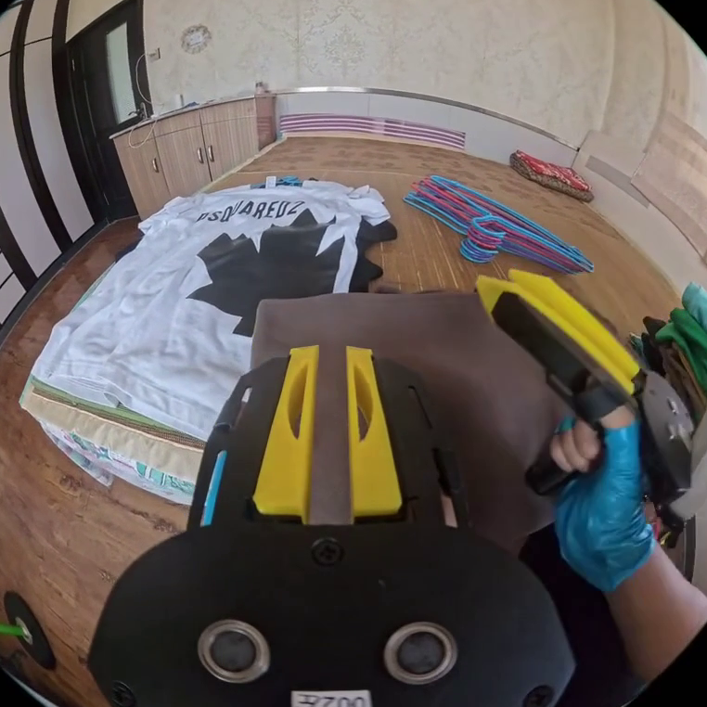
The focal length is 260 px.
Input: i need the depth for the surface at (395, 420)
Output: Close to 8.5 cm.
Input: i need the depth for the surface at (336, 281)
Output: Close to 36.7 cm.
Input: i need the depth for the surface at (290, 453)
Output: Close to 7.4 cm.
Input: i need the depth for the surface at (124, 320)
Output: Close to 31.6 cm.
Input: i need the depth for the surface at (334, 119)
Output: Close to 132.5 cm.
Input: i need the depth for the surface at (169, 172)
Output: Close to 122.9 cm.
